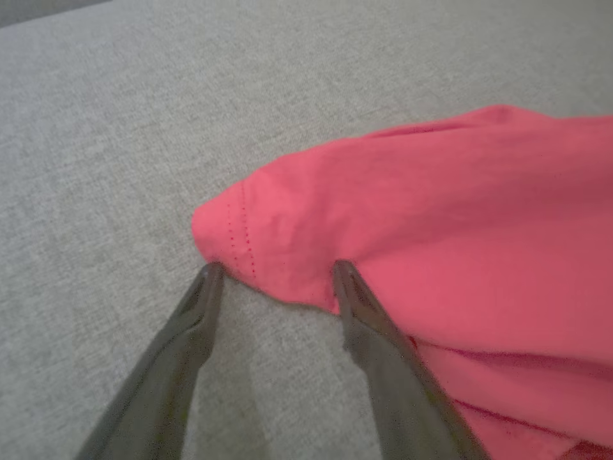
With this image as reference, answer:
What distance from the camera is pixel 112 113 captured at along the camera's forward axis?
0.125 m

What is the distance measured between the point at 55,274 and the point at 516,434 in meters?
0.153

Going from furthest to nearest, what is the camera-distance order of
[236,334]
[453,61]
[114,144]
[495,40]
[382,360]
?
[495,40]
[453,61]
[114,144]
[236,334]
[382,360]

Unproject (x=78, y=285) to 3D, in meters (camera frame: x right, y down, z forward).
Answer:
(-0.073, 0.018, 0.092)

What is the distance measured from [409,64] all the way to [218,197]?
0.437 ft

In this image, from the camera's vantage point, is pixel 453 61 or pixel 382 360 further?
pixel 453 61

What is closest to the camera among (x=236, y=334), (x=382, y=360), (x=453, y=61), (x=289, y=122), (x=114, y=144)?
(x=382, y=360)

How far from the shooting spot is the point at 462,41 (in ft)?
0.646

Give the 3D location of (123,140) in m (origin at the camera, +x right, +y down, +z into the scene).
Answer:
(-0.073, -0.036, 0.119)

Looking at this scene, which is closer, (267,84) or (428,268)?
(428,268)

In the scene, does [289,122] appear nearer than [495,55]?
Yes

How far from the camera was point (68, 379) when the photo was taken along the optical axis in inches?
3.20

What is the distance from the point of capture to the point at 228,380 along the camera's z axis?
0.299ft

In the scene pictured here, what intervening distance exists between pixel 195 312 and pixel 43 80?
133 millimetres

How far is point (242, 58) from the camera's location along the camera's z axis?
0.154 meters

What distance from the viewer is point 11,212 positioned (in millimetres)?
97

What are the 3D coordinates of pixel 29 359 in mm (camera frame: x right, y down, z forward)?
(-82, 38, 81)

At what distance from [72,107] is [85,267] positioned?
0.074 m

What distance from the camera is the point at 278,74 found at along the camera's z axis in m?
0.153

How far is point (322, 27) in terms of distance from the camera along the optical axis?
0.178 metres

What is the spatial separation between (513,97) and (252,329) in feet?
0.610

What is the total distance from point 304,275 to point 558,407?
83 mm

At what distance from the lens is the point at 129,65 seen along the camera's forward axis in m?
0.140
